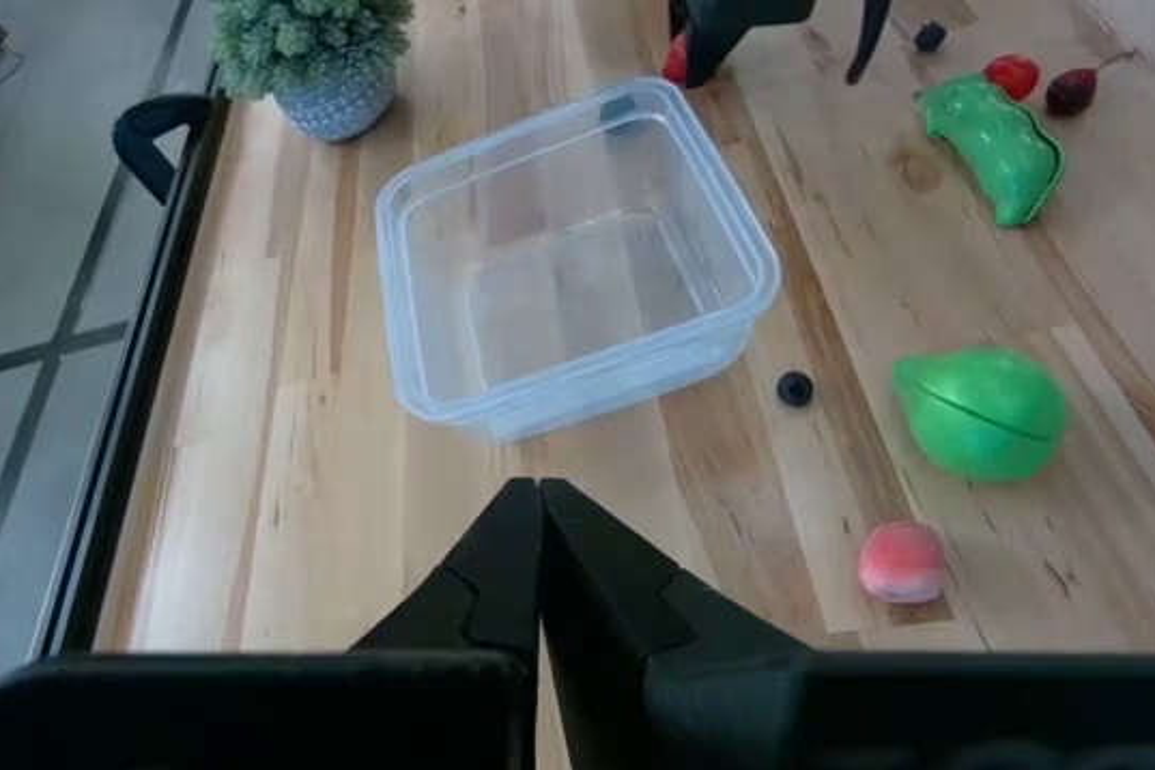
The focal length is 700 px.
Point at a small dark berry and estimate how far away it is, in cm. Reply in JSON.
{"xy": [796, 386], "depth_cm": 30.9}
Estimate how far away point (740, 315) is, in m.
0.270
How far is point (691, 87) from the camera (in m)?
0.434
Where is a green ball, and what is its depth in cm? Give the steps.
Position in the image: (984, 401)
Endpoints: (973, 349), (991, 481)
Size in the image = √((991 − 973)² + (481 − 349)²) = 133 px
Actual size ≈ 4.9 cm
Distance from the camera = focal length × actual size / size in the image = 700 × 4.9 / 133 = 25.8 cm
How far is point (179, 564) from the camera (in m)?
0.376
